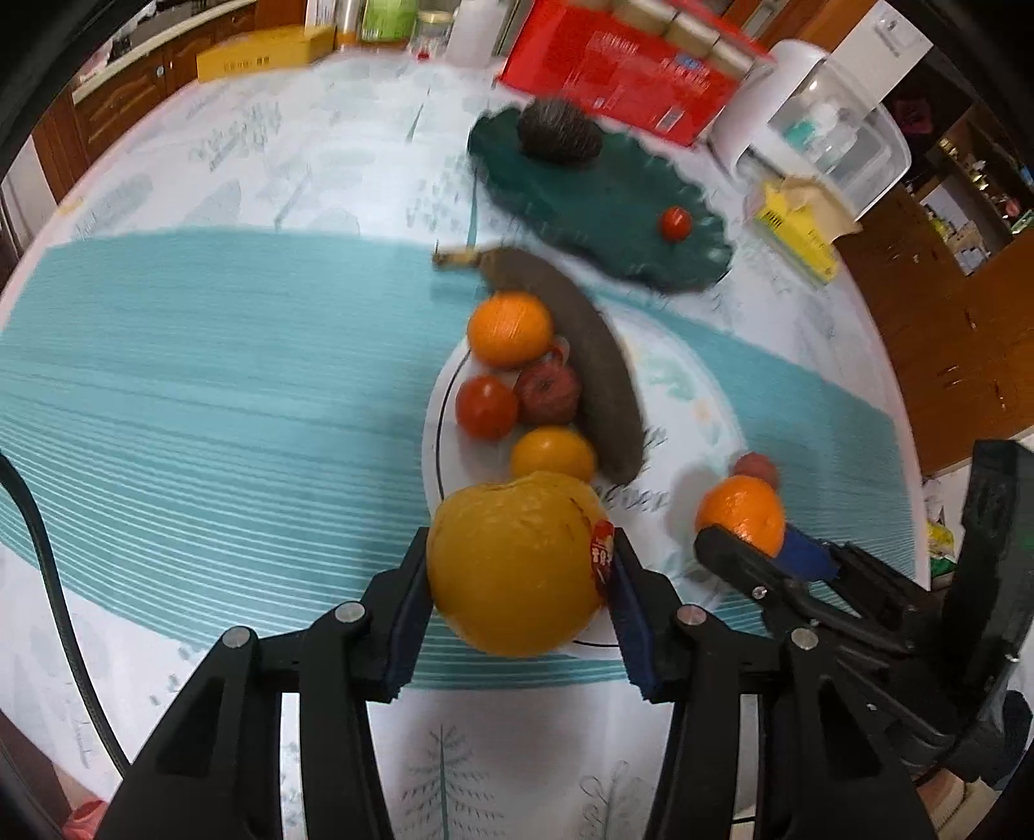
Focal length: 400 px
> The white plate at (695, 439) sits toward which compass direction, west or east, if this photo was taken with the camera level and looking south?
West
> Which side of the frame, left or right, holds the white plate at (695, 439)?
Right
